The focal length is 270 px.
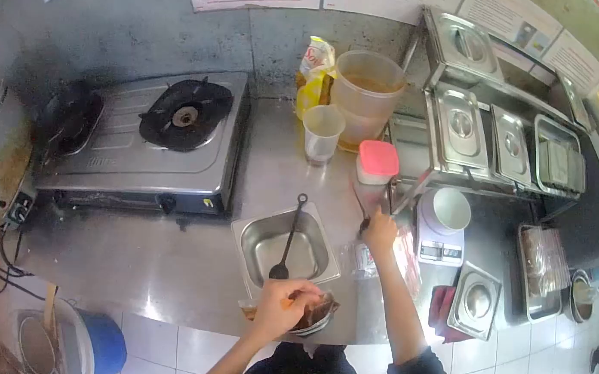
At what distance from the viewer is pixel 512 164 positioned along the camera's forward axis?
426mm

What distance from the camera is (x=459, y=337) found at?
0.479 metres

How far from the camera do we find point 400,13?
0.491m

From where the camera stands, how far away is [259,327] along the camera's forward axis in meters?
0.314

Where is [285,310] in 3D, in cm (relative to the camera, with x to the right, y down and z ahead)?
(-1.9, 16.0, 31.8)

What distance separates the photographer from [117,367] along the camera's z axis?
971 millimetres

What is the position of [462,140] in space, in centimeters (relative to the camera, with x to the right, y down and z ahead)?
(31.6, -10.0, 44.3)

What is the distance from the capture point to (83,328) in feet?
2.448

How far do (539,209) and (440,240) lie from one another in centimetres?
42.0

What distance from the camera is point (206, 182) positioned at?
0.532 meters

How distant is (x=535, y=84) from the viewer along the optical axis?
52.1cm

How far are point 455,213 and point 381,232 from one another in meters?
0.211

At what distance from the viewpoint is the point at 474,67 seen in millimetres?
394

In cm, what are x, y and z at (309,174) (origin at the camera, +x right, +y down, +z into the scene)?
(2.7, -3.5, 74.7)
